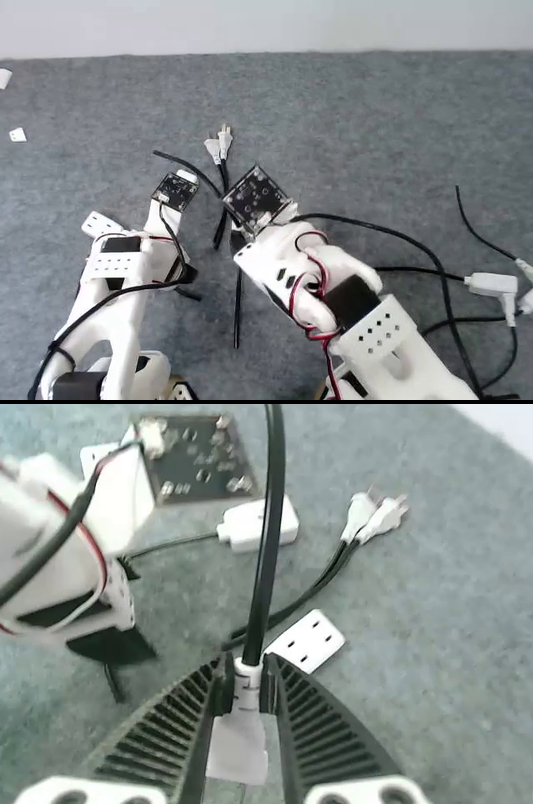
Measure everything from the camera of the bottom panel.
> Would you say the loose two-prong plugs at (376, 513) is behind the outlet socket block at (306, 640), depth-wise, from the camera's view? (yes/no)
yes
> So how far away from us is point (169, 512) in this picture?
about 29.6 centimetres
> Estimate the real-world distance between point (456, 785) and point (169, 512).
about 26.4 centimetres
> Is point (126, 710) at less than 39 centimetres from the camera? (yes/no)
yes
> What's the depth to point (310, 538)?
about 29.9 centimetres
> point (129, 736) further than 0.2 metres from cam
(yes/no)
no
